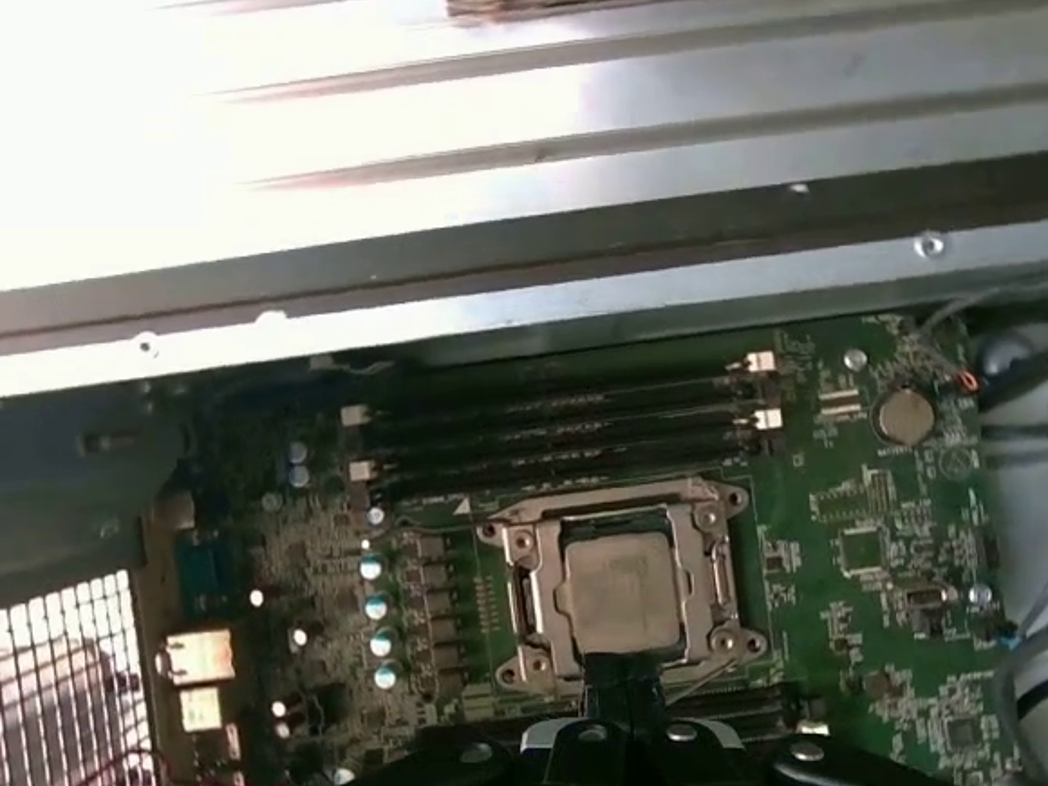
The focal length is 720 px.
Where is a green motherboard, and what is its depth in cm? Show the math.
Pixel: (748, 505)
Opposite edges: (234, 617), (990, 552)
Size in the image = sqrt((990 - 234)^2 + (617 - 552)^2) = 759 px
Real size: about 28.1 cm
Depth = focal length * real size / size in the image = 720 * 28.1 / 759 = 26.7 cm
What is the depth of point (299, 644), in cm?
26.9
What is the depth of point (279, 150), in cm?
30.0
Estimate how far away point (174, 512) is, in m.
0.250
